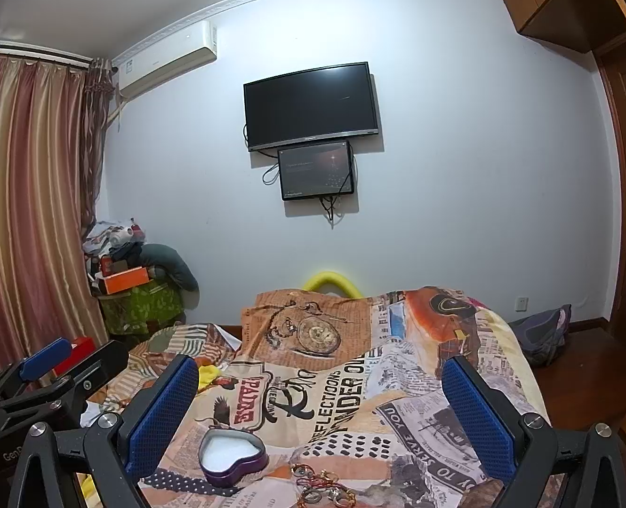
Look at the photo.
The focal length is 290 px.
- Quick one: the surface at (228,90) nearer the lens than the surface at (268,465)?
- No
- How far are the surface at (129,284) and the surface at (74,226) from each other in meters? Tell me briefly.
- 0.68m
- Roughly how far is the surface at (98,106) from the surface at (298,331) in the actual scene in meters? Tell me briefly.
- Just about 2.37m.
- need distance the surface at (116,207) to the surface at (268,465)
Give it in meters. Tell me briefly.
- 2.32m or so.
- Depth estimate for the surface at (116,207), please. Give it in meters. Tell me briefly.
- Roughly 1.95m.
